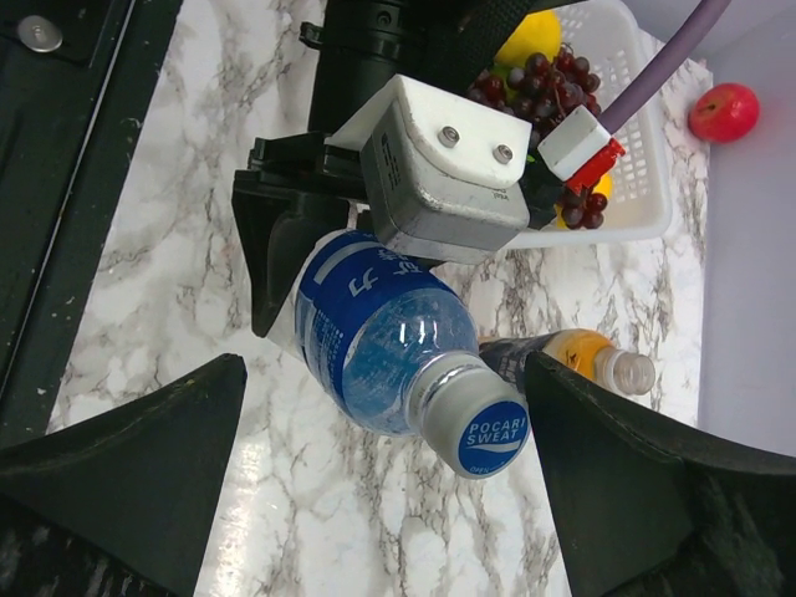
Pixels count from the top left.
**Distance, please: fingertips to the white cap at pixel column 470, row 416.**
About 3.2 centimeters from the white cap at pixel column 470, row 416.

**Can you tell me the distance from the gripper's fingers to the bottle at pixel column 386, row 336?**
That's about 1.8 centimeters.

